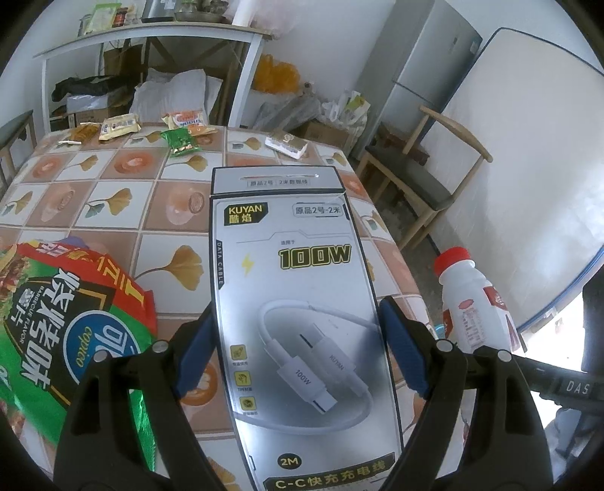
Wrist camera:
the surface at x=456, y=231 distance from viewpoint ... 121cm
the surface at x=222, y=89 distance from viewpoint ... 120cm
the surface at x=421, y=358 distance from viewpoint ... 7cm
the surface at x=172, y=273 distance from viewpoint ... 19cm
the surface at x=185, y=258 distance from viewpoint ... 21cm
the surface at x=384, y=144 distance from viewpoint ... 124cm
